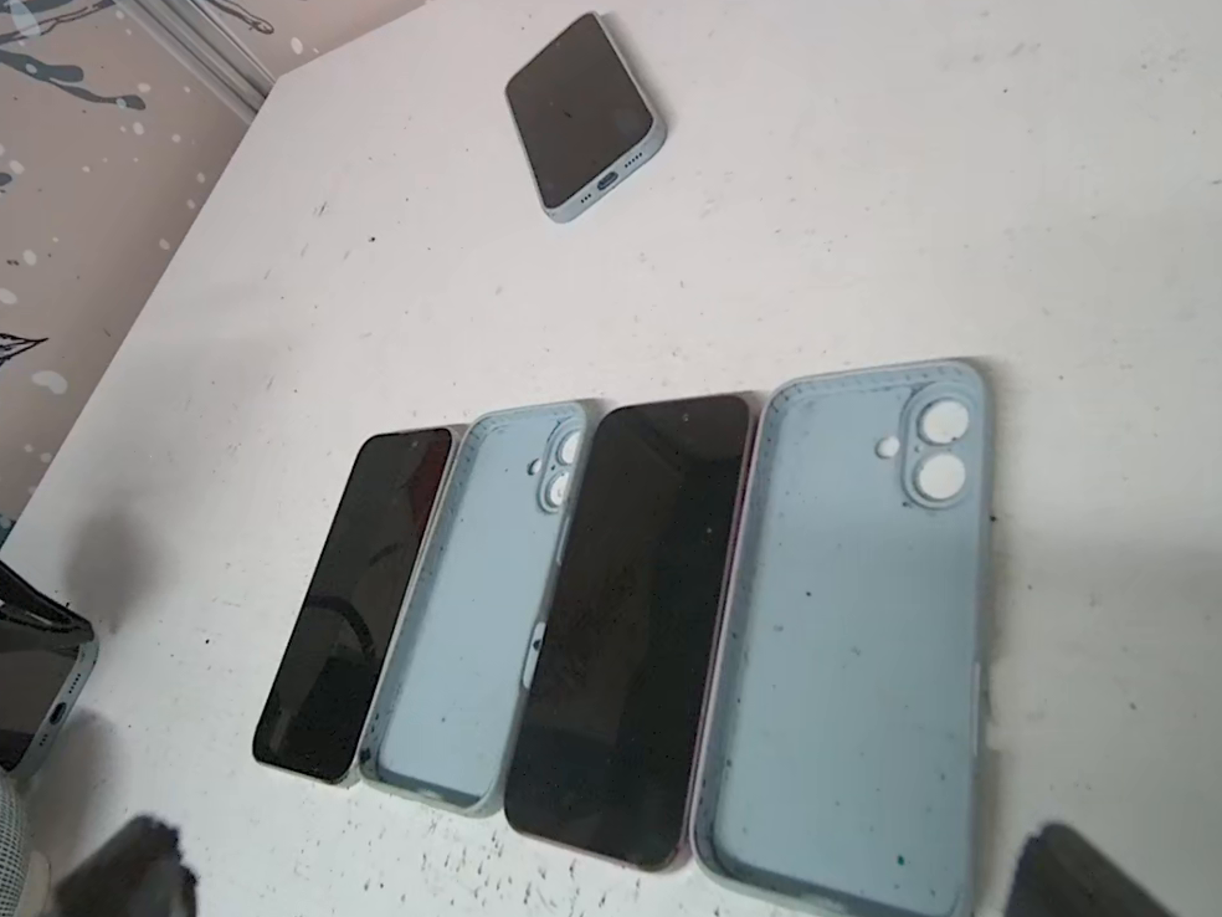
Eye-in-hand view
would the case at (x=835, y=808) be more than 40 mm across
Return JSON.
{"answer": true}
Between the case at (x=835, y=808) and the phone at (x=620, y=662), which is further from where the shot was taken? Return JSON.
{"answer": "phone"}
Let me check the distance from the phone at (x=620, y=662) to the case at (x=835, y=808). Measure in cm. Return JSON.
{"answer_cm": 8.0}
